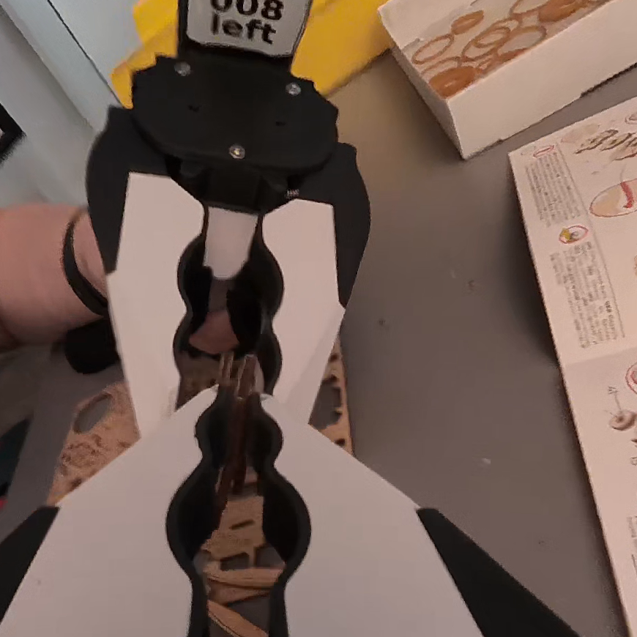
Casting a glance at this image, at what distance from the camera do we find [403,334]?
268 mm

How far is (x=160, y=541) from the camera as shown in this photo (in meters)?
0.08

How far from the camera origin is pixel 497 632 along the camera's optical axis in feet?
0.23

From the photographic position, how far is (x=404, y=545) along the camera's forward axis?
8.5 cm

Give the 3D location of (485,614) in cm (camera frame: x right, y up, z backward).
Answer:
(2.2, -3.9, -7.4)

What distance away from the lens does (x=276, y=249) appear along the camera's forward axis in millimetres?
199

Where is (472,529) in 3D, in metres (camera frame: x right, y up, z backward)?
(0.048, -0.069, -0.184)

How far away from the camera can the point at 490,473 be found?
7.75 inches

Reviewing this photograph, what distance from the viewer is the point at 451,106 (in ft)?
1.07

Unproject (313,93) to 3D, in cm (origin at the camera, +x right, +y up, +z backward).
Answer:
(-0.5, 7.7, -24.2)

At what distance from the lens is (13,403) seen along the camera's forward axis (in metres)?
2.06

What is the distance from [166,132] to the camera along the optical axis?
20.9 cm
